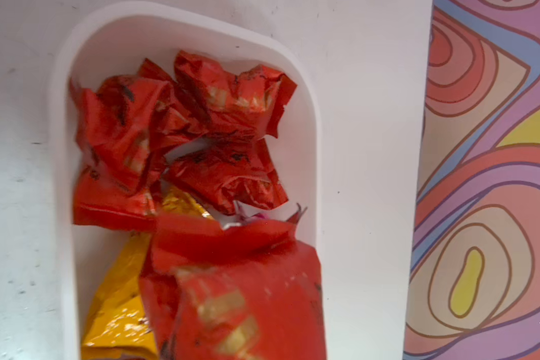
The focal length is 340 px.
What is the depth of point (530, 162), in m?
0.42
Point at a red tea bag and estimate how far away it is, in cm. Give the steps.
Location: (226, 173)
Opposite edges: (220, 142), (230, 214)
Span in the image = √((230 - 220)² + (214 - 142)²) = 73 px
Real span ≈ 4.7 cm
Depth = focal length × real span / span in the image = 340 × 4.7 / 73 = 21.9 cm
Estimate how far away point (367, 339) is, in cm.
40.8
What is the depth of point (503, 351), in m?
0.44
